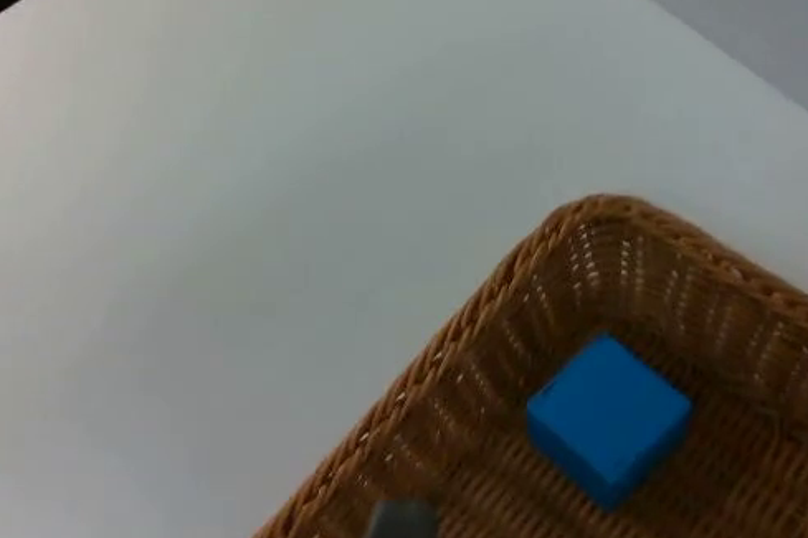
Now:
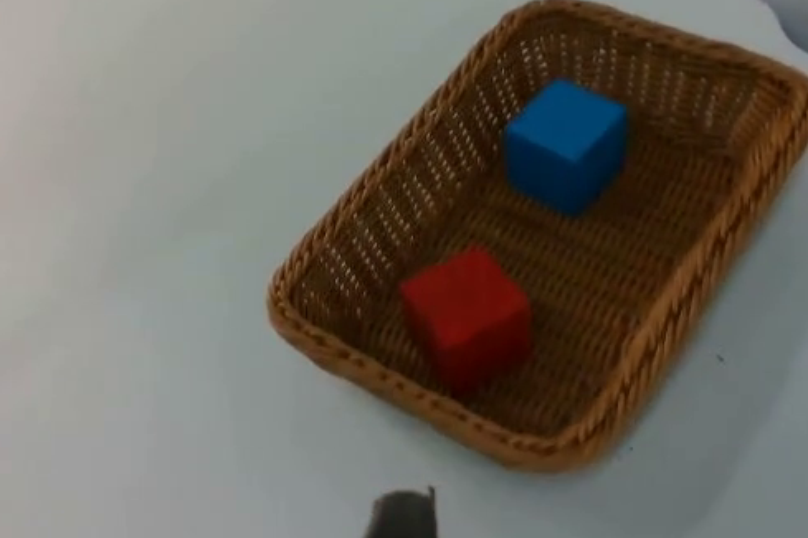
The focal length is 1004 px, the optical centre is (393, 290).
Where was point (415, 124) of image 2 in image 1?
[411, 376]
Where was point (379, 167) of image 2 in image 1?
[355, 446]
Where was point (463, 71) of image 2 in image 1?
[483, 301]
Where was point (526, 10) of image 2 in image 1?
[578, 212]
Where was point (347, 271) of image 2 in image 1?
out of view
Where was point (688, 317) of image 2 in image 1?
out of view
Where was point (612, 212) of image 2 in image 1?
[658, 509]
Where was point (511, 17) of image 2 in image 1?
[557, 221]
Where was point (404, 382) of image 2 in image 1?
out of view
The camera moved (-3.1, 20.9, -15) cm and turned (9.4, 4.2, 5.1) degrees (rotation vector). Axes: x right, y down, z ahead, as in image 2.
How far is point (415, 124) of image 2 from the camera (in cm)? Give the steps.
In image 1: (411, 376)
Lens distortion: small
With the camera's turn undone = (411, 376) rotated by (-9.4, -4.2, -5.1) degrees = (352, 547)
Shift in y = 547 - 124 = 423 px
Pixels from centre = 547 - 290 = 257 px
Depth = (focal length · move down - pixels from centre · move ahead) / shift = (1004 · 20.9 - 257 · (-15)) / 423 = (20983.6 - (-3855)) / 423 = 24838.6 / 423 = 58.7 cm
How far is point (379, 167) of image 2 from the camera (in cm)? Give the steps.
In image 1: (355, 446)
Lens distortion: small
With the camera's turn undone = (355, 446) rotated by (-9.4, -4.2, -5.1) degrees = (300, 628)
Shift in y = 628 - 167 = 461 px
Pixels from centre = 628 - 290 = 338 px
Depth = (focal length · move down - pixels from centre · move ahead) / shift = (1004 · 20.9 - 338 · (-15)) / 461 = (20983.6 - (-5070)) / 461 = 26053.6 / 461 = 56.5 cm
